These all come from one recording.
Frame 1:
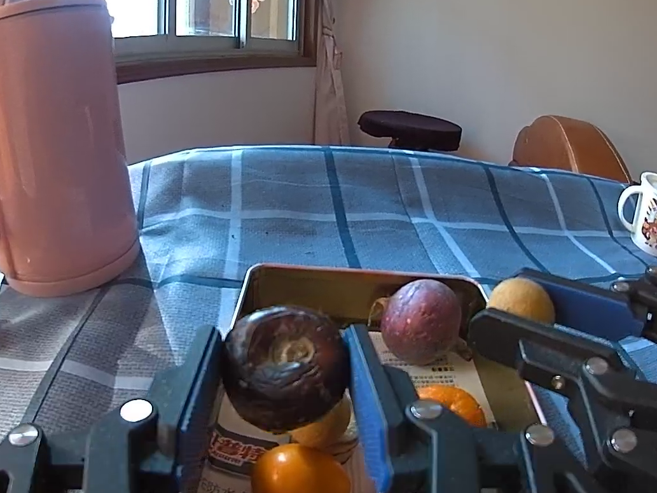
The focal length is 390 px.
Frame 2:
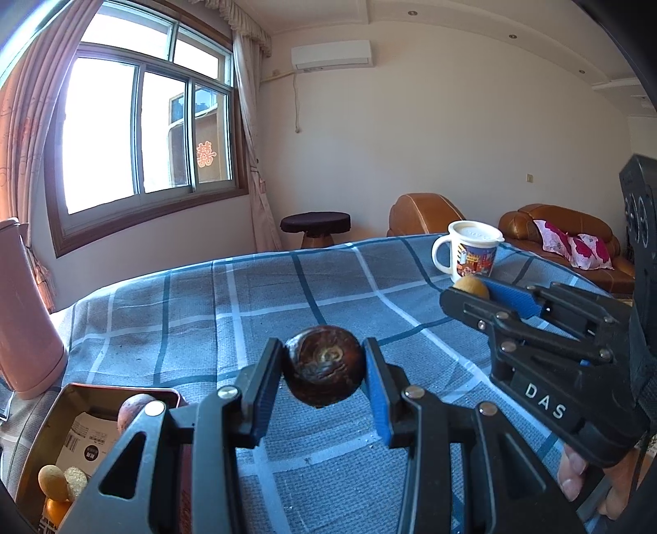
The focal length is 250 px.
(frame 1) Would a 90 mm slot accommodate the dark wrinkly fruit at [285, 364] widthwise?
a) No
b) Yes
b)
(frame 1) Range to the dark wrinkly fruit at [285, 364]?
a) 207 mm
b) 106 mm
b)
